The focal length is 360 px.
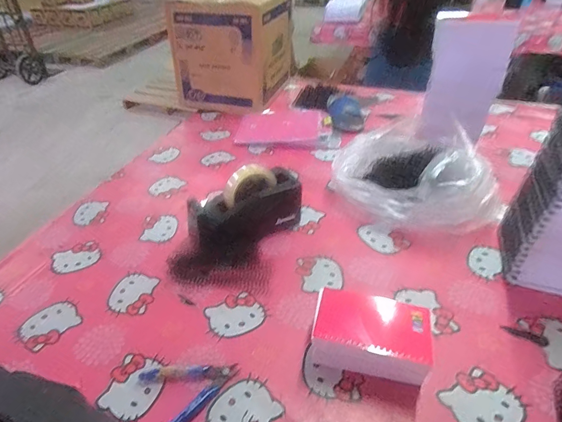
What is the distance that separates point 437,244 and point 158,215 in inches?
20.76

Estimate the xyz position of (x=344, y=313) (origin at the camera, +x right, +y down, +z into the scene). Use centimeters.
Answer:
(7.9, 12.9, 46.8)

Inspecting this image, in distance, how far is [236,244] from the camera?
628 mm

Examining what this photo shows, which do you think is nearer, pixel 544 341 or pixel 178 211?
pixel 544 341

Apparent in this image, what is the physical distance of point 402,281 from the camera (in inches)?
23.50

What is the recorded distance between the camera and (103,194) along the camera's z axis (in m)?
0.776

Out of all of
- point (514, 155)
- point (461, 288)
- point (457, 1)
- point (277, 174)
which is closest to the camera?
point (461, 288)

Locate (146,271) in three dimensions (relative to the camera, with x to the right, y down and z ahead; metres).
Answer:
(-0.232, 0.104, 0.606)

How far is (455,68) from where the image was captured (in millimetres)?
805

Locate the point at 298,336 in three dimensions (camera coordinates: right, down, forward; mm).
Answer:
(22, 174, 512)

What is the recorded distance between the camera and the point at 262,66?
106.5 cm

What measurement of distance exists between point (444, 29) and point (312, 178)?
40.9cm

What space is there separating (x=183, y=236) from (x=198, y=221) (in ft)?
0.322

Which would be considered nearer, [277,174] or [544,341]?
[544,341]

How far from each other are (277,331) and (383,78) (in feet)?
5.803

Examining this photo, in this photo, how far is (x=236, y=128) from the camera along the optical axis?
40.93 inches

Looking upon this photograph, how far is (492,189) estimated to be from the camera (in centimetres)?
64.4

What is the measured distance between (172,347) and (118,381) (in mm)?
78

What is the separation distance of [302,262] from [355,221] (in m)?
0.152

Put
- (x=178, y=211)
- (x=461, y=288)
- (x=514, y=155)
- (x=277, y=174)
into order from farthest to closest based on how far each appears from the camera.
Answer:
1. (x=514, y=155)
2. (x=178, y=211)
3. (x=277, y=174)
4. (x=461, y=288)

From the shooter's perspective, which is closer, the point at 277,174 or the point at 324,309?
the point at 324,309

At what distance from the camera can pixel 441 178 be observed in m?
0.625

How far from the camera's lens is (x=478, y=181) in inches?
24.40
